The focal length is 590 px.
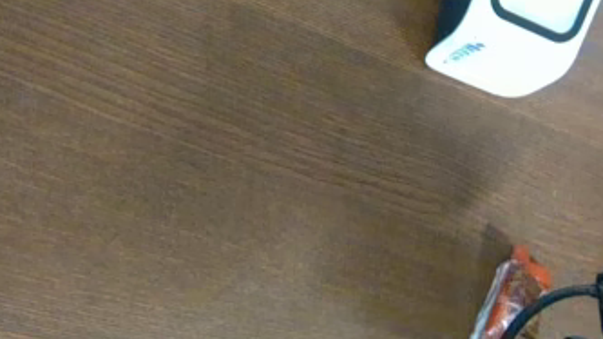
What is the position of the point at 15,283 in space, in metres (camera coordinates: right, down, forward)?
(-0.169, 0.067, 0.336)

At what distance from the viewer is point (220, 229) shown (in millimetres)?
382

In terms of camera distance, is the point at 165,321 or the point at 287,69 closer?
the point at 165,321

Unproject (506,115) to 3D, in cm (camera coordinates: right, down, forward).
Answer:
(16.0, -4.3, 47.2)

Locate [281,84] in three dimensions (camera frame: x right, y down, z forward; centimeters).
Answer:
(-1.4, -5.9, 40.8)

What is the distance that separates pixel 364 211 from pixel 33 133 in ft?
0.740

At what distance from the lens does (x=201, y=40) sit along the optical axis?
39.0cm

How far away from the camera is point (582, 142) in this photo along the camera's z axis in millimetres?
496

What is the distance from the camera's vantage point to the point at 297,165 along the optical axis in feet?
1.331

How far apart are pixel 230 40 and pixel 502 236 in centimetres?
25.2

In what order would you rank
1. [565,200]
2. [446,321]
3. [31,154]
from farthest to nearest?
[565,200] > [446,321] > [31,154]

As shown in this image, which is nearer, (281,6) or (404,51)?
(281,6)

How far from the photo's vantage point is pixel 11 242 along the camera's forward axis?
33.8cm

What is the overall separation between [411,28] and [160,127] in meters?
0.205

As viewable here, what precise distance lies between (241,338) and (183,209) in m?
0.092

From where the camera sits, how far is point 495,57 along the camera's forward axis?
0.416 metres

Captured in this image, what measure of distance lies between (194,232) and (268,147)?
7.6 centimetres

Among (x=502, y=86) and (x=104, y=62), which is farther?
(x=502, y=86)

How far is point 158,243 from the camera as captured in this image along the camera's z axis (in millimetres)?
368

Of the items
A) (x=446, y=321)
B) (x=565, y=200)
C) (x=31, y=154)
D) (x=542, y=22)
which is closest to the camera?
(x=31, y=154)

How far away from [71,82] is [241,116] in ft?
0.364

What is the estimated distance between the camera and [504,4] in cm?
39.6

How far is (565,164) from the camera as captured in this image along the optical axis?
0.488m
